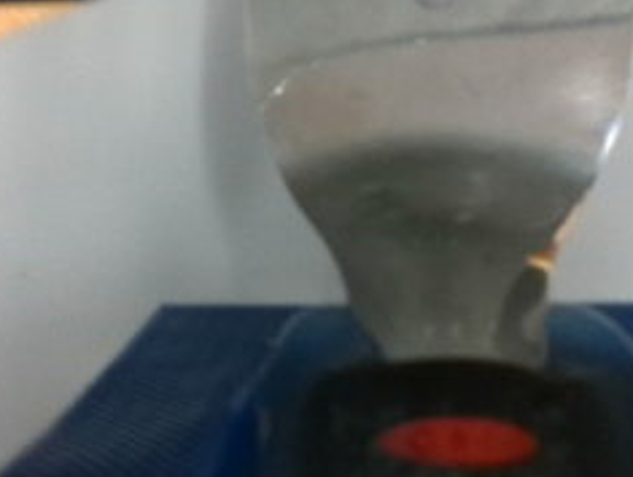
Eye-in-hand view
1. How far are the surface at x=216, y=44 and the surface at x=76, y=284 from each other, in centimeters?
4.4 cm
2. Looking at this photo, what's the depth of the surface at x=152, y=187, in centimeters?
13.2 cm
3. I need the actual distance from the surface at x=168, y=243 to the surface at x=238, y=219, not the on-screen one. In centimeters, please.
1.1 cm
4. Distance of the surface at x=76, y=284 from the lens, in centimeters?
13.1 cm
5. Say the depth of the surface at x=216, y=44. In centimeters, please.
13.6 cm
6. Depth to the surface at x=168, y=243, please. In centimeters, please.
13.0 cm
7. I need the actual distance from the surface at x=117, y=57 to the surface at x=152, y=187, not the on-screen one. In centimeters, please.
2.4 cm
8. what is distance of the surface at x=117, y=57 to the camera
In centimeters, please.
13.8 cm
